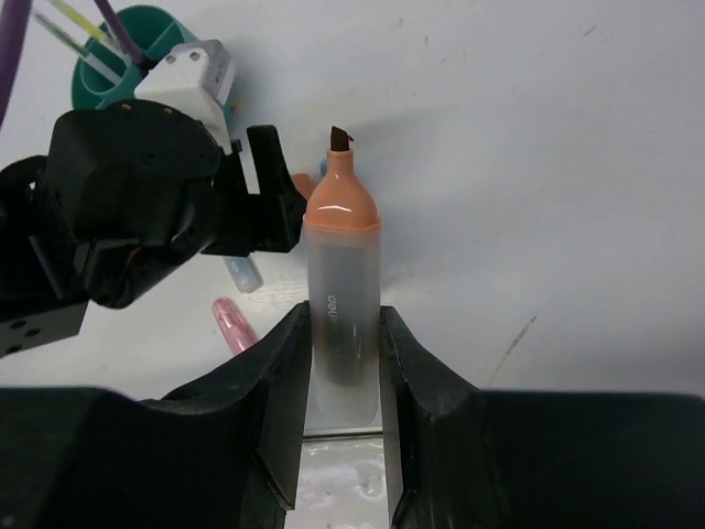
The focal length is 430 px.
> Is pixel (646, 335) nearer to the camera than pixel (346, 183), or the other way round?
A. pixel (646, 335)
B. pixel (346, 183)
B.
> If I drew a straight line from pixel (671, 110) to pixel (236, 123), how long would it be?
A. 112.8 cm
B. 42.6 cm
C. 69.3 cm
B.
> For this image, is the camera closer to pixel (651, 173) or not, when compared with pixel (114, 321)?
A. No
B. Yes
B.
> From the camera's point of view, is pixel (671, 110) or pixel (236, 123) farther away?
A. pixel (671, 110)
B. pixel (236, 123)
B.
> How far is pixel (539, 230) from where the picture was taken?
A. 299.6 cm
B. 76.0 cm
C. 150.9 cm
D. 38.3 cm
D.
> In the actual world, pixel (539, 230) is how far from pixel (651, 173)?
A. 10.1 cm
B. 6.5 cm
A.
